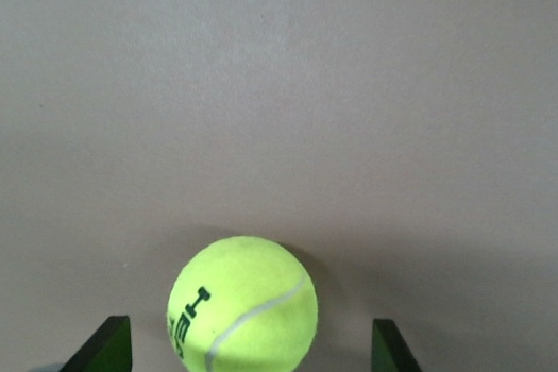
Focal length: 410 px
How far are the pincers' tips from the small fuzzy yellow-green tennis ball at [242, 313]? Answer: Close to 15 millimetres.
